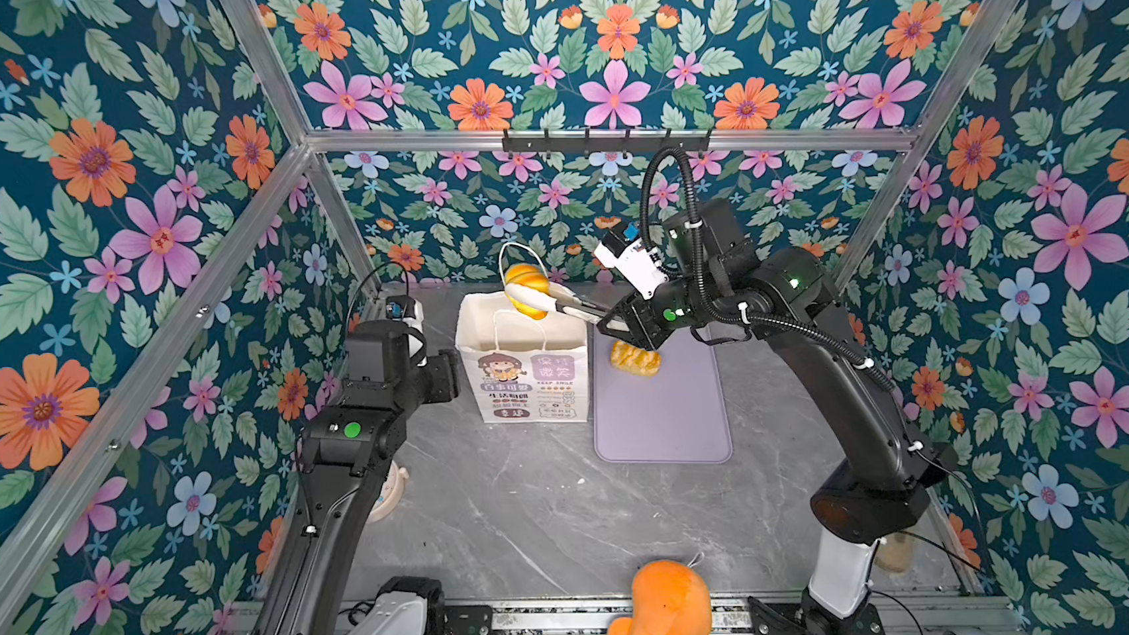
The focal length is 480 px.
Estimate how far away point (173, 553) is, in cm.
68.5
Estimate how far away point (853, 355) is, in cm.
44.4
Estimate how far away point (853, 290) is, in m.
1.205
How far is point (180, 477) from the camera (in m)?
0.699
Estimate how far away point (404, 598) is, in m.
0.629
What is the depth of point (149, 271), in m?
0.642
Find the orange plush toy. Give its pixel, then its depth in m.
(672, 603), 0.699 m
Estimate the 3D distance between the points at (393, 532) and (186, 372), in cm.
41.3
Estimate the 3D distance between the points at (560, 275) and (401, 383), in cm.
71.9
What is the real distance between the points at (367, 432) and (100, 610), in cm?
44.7
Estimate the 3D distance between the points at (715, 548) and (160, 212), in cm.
98.2
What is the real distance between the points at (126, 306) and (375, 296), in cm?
64.9
